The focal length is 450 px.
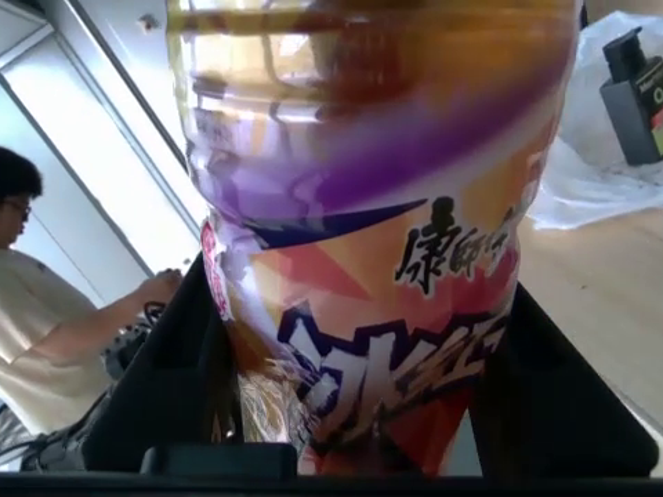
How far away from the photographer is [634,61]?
0.51 m

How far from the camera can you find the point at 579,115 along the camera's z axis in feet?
1.97

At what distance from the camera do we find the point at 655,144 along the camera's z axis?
1.706ft

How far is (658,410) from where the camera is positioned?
0.936ft

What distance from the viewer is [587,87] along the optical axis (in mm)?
588

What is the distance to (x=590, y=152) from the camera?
0.60 m

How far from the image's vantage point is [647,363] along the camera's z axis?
1.036 feet

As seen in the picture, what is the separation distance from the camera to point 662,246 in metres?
0.40

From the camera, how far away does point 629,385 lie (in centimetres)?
31.0
